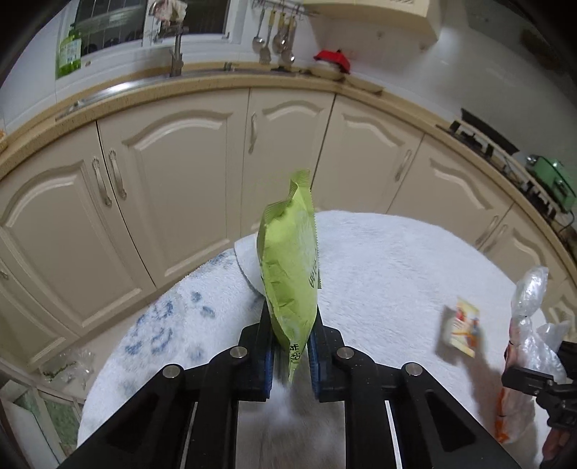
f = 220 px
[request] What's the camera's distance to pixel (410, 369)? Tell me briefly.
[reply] From where the picture was taken, pixel (410, 369) is about 6.2 cm away.
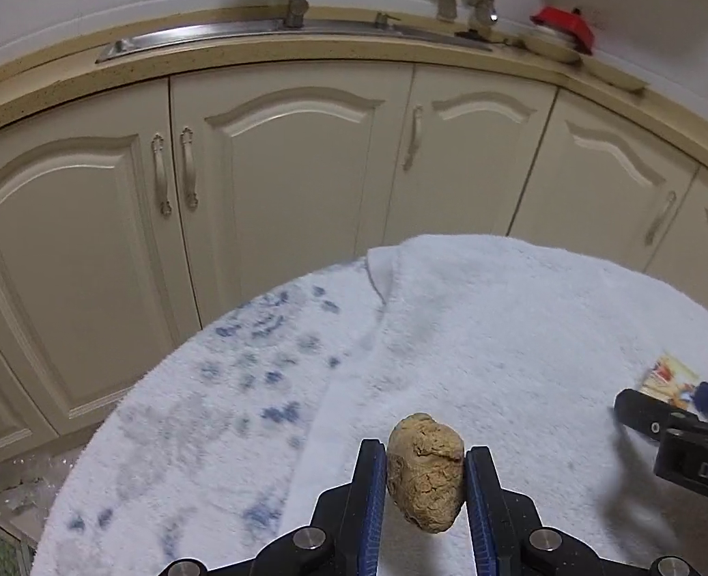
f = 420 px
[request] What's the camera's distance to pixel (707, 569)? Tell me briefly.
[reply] From where the picture was taken, pixel (707, 569) is about 13.6 cm away.
